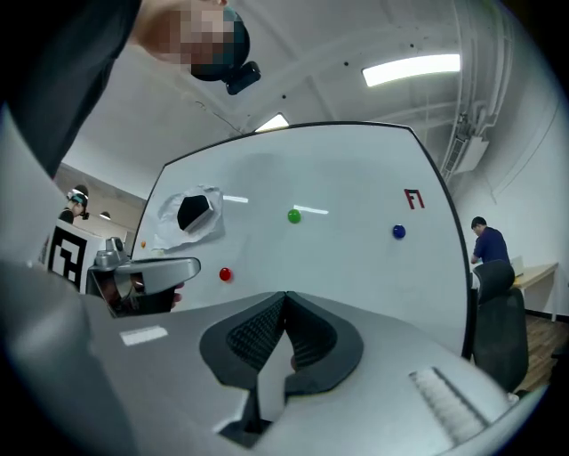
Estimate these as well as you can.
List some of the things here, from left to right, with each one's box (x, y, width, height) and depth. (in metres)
whiteboard: [132, 123, 337, 231]; 0.275 m
black hexagonal object: [177, 195, 35, 36]; 0.333 m
red round magnet: [219, 267, 13, 14]; 0.278 m
ceiling light: [255, 113, 34, 19]; 1.370 m
green round magnet: [288, 209, 13, 15]; 0.296 m
blue round magnet: [393, 224, 13, 15]; 0.240 m

